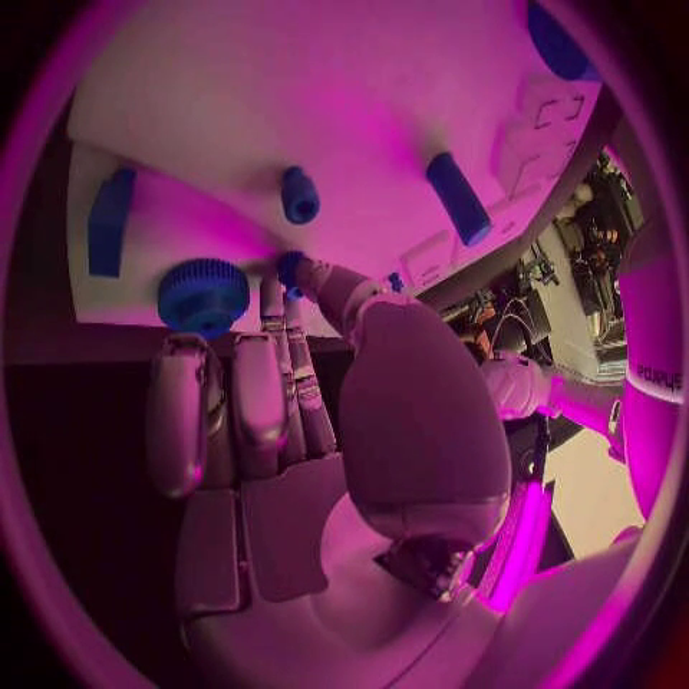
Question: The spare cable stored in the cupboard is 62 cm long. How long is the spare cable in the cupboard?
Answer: The spare cable in the cupboard is 62 cm long.

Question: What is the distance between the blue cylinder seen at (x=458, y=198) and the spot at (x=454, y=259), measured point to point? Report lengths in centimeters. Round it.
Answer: Close to 19 cm.

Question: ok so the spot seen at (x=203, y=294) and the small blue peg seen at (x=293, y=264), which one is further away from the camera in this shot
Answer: The farther one is the small blue peg.

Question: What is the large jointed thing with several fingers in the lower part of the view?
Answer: It is your robotic hand.

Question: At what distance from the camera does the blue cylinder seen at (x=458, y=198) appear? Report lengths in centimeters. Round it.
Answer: Roughly 7 cm.

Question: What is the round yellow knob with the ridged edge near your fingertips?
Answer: The round knob with the ridged edge near your fingertips is blue, not yellow.

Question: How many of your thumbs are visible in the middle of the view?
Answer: There is one thumb visible in the middle of the view.

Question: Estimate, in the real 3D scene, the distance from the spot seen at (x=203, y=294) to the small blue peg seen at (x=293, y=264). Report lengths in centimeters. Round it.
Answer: Straight line: 6 cm.

